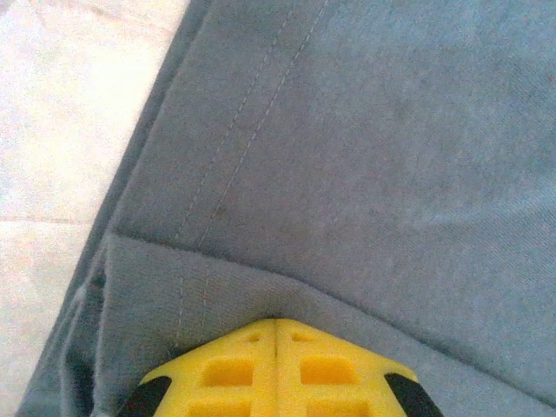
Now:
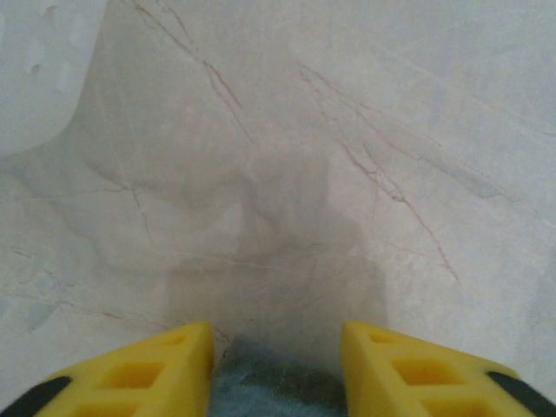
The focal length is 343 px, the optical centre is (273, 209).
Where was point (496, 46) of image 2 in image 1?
out of view
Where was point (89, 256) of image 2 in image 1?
out of view
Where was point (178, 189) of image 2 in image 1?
out of view
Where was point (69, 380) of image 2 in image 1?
on the gripper
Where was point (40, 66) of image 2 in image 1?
out of view
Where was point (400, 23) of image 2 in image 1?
out of view
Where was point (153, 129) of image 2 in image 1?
out of view
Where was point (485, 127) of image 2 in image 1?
out of view
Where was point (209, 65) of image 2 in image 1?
out of view
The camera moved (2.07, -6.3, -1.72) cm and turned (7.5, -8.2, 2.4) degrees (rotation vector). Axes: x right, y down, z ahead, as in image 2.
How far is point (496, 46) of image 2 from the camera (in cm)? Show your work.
In image 1: out of view, so can't triangulate
Estimated depth ~ 9.4 cm
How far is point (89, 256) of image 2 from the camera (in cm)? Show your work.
In image 1: out of view, so can't triangulate
Estimated depth ~ 9.8 cm
